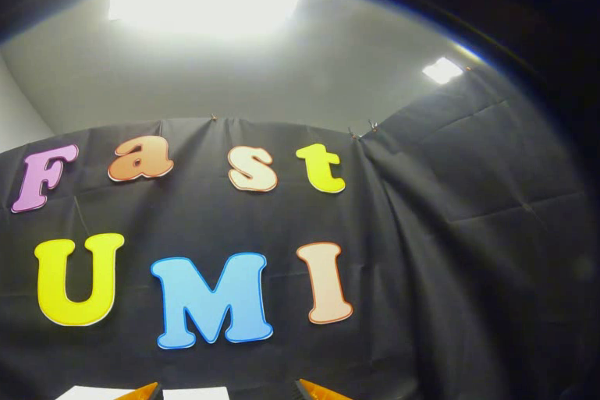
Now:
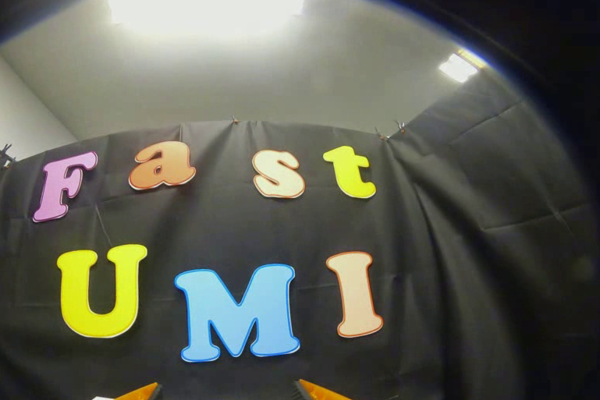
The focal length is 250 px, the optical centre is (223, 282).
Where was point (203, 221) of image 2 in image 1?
[178, 212]
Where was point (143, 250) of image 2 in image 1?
[120, 239]
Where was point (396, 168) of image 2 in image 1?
[366, 165]
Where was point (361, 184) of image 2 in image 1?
[331, 179]
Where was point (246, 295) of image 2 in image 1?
[219, 282]
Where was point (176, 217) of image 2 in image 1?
[153, 208]
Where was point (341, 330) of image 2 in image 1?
[312, 316]
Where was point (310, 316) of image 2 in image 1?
[281, 303]
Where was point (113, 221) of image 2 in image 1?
[91, 212]
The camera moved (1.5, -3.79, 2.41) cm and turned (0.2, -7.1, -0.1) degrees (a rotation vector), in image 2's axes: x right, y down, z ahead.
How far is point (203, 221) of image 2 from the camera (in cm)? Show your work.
In image 1: (178, 212)
Lens distortion: too large to triangulate
Depth ≈ 73.3 cm
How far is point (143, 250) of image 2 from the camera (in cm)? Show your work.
In image 1: (120, 239)
Lens distortion: too large to triangulate
Depth ≈ 69.1 cm
